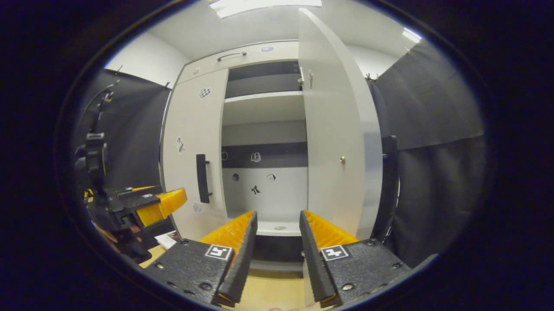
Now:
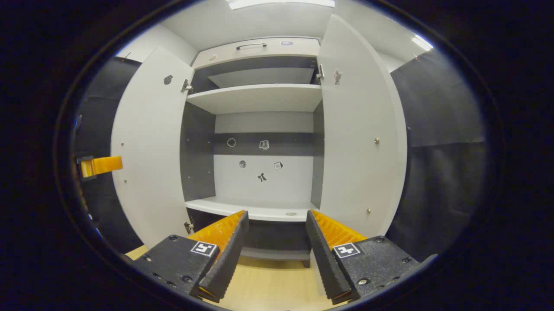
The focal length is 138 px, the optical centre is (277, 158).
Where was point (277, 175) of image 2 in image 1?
[270, 187]
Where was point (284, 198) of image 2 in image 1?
[279, 211]
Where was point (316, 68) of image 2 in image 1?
[299, 73]
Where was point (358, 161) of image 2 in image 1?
[331, 181]
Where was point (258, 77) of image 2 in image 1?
[245, 88]
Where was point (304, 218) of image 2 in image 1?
[293, 234]
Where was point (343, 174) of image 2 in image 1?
[321, 193]
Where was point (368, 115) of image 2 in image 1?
[336, 123]
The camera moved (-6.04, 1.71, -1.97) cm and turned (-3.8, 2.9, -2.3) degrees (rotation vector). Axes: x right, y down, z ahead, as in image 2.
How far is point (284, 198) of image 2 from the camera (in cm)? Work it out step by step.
In image 1: (279, 211)
Lens distortion: too large to triangulate
Depth ≈ 59.6 cm
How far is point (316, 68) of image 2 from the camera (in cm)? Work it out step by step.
In image 1: (299, 73)
Lens distortion: too large to triangulate
Depth ≈ 37.4 cm
